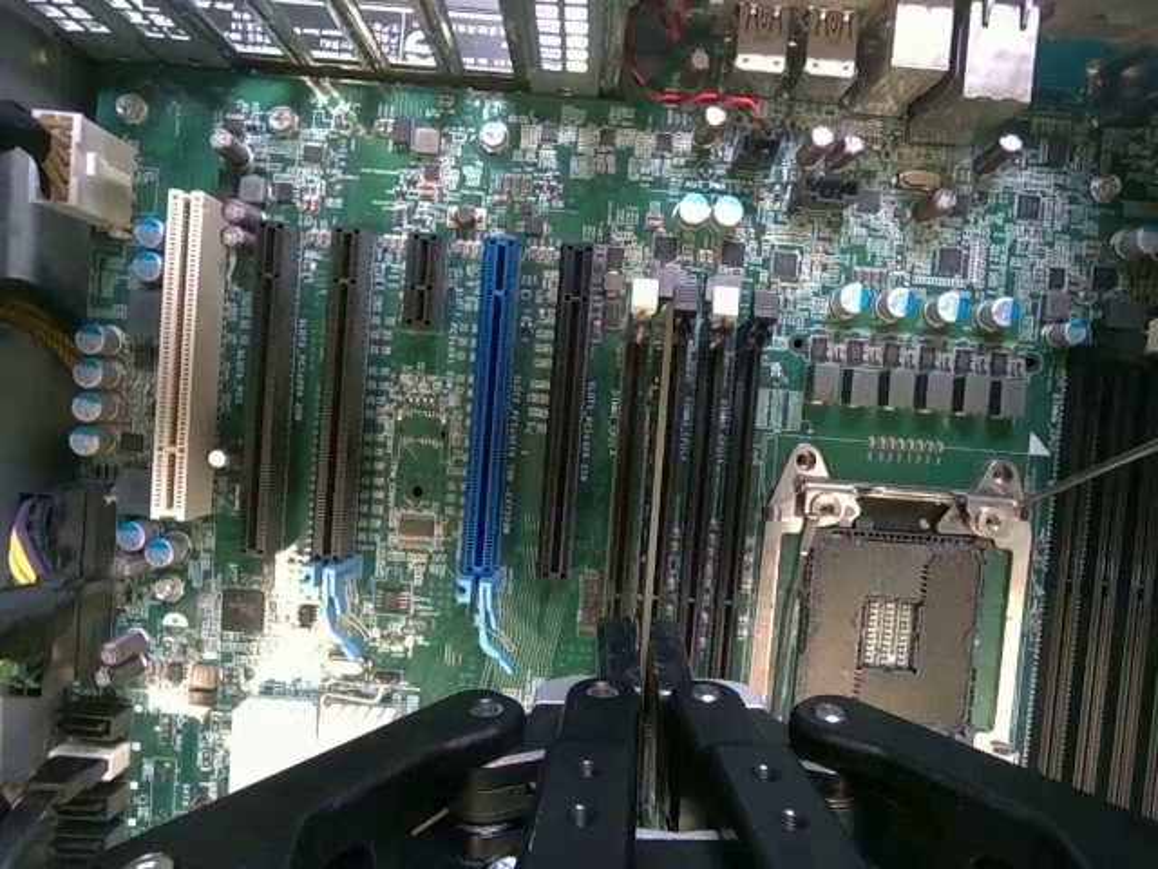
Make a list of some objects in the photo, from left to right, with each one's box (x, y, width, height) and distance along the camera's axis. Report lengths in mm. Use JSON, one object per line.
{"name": "white plastic power connector", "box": [29, 109, 109, 123], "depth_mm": 172}
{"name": "green motherboard", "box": [98, 67, 1047, 762], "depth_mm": 189}

